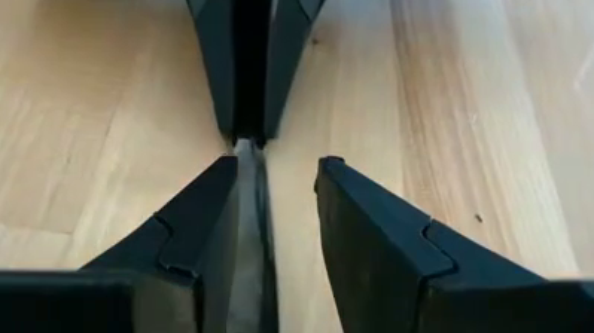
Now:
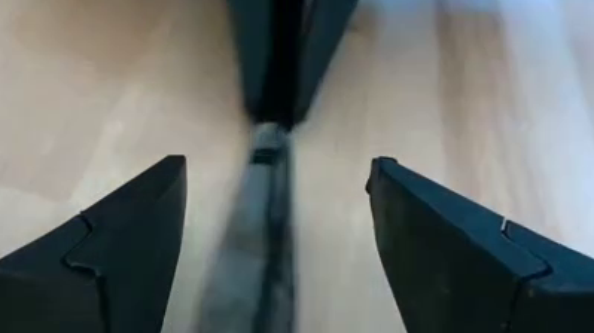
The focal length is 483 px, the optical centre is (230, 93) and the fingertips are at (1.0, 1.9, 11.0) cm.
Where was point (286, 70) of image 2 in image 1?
[255, 92]
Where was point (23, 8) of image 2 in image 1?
[11, 55]
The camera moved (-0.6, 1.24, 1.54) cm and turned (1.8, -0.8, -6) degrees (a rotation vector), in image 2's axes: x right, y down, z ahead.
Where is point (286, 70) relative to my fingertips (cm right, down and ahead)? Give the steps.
In image 1: (255, 92)
Lens distortion: small
With the camera's turn undone = (255, 92) rotated by (-1.8, 0.8, 6) degrees = (261, 110)
Disparity in y = 110 - 70 = 40 px
Pixels from centre = 110 - 93 = 17 px
Depth = (focal length × move down - pixels from centre × move ahead) / disparity = (483 × 1.24 - 17 × 1.54) / 40 = (598.92 - 26.18) / 40 = 572.74 / 40 = 14.3 cm
Right of the camera = (x - centre x) × depth / focal length = (286 - 230) × 14.3 / 483 = 1.7 cm
Down from the camera = (y - centre y) × depth / focal length = (70 - 93) × 14.3 / 483 = -0.7 cm
Offset = (right, down, depth) - fingertips = (1.7, -0.7, 14.3) - (1.0, 1.9, 11.0) = (0.7, -2.6, 3.3) cm
If I closed now, would that point be between the fingertips? no
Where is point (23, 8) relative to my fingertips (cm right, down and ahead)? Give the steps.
In image 1: (11, 55)
Lens distortion: small
With the camera's turn undone = (11, 55) rotated by (-1.8, 0.8, 6) degrees = (24, 48)
Disparity in y = 48 - 8 = 40 px
Pixels from centre = 48 - 93 = -45 px
Depth = (focal length × move down - pixels from centre × move ahead) / disparity = (483 × 1.24 - (-45) × 1.54) / 40 = (598.92 - (-69.3)) / 40 = 668.22 / 40 = 16.7 cm
Right of the camera = (x - centre x) × depth / focal length = (23 - 230) × 16.7 / 483 = -7.2 cm
Down from the camera = (y - centre y) × depth / focal length = (8 - 93) × 16.7 / 483 = -2.9 cm
Offset = (right, down, depth) - fingertips = (-7.2, -2.9, 16.7) - (1.0, 1.9, 11.0) = (-8.2, -4.8, 5.7) cm
If I closed now, would that point be between the fingertips? no
